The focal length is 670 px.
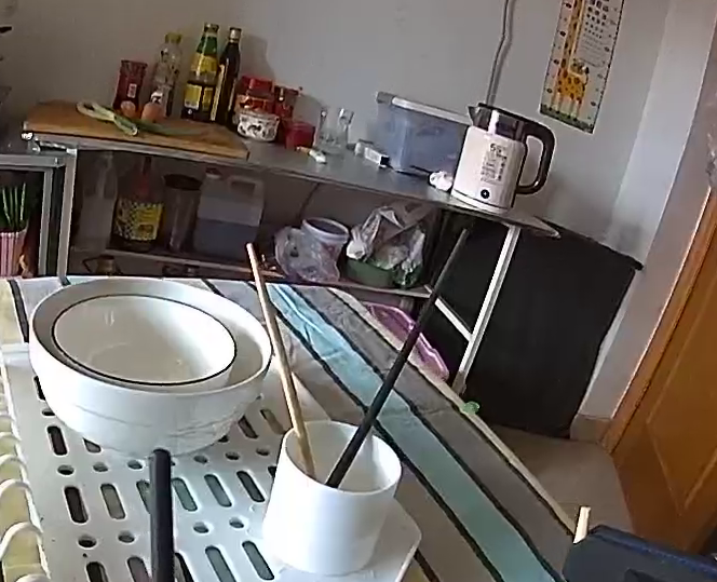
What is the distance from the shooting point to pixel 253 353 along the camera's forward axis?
1.401 feet

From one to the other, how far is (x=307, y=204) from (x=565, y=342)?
93.4cm

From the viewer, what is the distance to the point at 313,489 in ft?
1.073

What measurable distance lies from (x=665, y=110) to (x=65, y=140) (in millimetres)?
1831

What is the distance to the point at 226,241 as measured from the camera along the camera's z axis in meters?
1.665

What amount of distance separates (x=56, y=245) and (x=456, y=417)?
954 millimetres

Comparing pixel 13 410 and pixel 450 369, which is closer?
pixel 13 410

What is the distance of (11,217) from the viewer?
1.199 metres

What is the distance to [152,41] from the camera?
5.074ft

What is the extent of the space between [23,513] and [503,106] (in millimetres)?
1885

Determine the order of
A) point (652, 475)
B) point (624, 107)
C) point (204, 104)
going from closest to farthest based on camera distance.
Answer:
point (204, 104) → point (652, 475) → point (624, 107)

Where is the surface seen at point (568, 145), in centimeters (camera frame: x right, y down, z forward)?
(69.9, -49.6, 207.2)

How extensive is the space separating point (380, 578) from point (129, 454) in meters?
0.167

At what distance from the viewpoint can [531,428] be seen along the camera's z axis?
2200mm

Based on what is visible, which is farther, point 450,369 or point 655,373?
point 655,373

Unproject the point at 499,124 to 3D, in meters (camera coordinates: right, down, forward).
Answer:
(0.336, -0.388, 1.482)

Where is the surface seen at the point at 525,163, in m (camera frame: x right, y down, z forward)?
(0.406, -0.313, 1.541)

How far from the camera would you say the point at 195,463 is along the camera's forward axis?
0.410 meters

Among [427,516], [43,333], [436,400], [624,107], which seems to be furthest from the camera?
[624,107]

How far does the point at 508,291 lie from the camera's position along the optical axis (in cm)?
196.9

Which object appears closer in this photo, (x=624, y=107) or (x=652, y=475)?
(x=652, y=475)

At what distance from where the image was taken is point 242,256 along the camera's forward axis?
1.702 meters

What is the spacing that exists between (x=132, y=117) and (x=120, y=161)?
185mm
